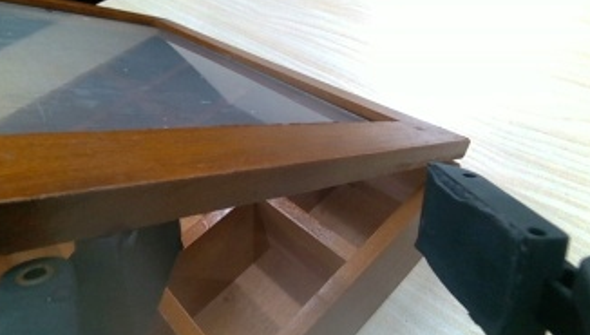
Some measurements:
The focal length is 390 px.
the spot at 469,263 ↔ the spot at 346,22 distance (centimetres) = 35.1
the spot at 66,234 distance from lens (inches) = 2.3
